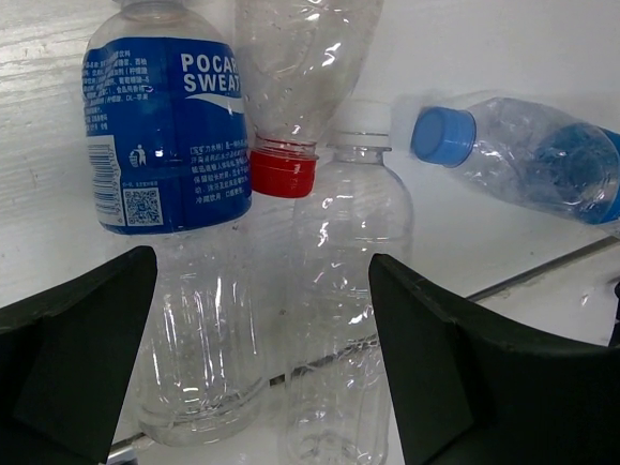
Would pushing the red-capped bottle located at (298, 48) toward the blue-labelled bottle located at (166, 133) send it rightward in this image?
no
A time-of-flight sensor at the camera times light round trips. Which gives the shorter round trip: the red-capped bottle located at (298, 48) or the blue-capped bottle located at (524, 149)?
the red-capped bottle
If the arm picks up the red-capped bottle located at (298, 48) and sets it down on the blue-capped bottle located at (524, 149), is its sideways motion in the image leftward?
no
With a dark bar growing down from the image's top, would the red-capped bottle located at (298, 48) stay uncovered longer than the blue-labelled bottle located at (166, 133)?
no
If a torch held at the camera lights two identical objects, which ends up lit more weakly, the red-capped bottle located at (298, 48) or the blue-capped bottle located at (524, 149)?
the blue-capped bottle
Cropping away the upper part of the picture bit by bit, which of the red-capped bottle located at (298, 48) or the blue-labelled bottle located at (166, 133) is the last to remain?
the blue-labelled bottle
